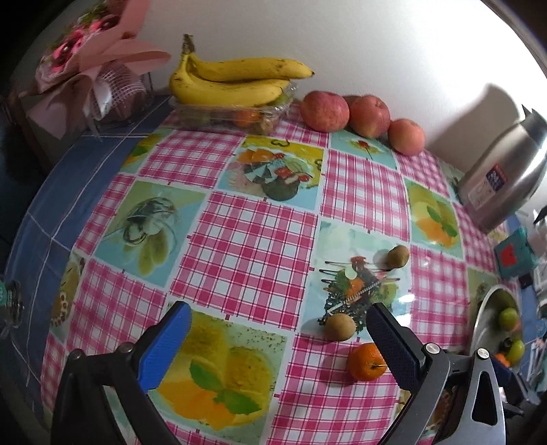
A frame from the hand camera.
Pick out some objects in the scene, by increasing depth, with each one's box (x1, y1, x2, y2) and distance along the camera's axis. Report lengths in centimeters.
1. brown round fruit: [347, 343, 387, 381], 14.5 cm
2. brown round fruit: [324, 313, 356, 342], 16.4 cm
3. brown round fruit: [386, 245, 410, 269], 20.0 cm
4. yellow banana bunch: [169, 35, 289, 106], 22.7 cm
5. yellow banana bunch: [190, 53, 313, 82], 23.7 cm
6. green fruit: [267, 93, 290, 106], 25.7 cm
7. clear plastic container: [169, 83, 296, 136], 27.0 cm
8. red apple: [300, 91, 350, 132], 27.2 cm
9. red apple: [388, 118, 425, 156], 28.2 cm
10. red apple: [350, 95, 390, 138], 28.2 cm

